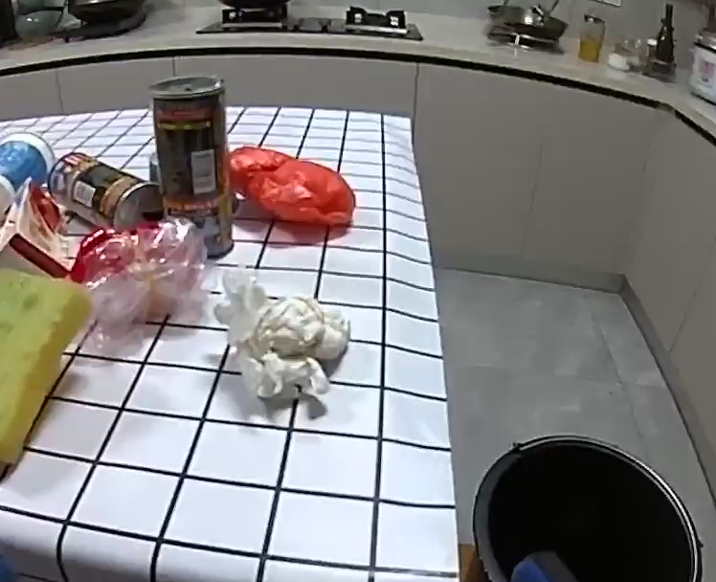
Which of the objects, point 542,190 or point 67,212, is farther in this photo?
point 542,190

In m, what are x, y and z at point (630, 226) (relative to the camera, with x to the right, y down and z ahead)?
(1.005, -0.266, 1.983)

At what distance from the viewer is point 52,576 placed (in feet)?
0.70

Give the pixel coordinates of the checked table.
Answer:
(180, 504)

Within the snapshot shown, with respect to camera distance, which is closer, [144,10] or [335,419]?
[335,419]

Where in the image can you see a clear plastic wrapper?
[146,279]

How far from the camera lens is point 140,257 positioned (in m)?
0.33

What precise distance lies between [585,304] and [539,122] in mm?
686

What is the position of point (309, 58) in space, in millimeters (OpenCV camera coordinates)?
(-127, -738, 1745)

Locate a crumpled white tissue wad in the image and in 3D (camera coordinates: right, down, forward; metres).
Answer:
(283, 331), at (-0.038, 0.021, 0.301)

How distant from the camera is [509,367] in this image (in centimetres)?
172.8

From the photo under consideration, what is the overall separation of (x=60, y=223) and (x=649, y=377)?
1.82 m

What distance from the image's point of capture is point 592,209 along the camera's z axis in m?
1.97

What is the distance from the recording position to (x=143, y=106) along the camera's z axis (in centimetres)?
183.7

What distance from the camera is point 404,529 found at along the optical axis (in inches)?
9.49

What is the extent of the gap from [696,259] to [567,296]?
598 millimetres

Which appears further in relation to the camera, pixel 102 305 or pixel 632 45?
pixel 632 45

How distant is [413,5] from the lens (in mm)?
2147

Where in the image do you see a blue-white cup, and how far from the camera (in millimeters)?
[8, 173], 462 millimeters

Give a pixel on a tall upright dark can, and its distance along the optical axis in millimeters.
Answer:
[192, 159], 378 millimeters

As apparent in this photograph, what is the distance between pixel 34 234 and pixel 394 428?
274mm

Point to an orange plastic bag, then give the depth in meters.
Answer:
(291, 185), 0.443 meters

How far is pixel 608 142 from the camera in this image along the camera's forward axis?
1826 mm
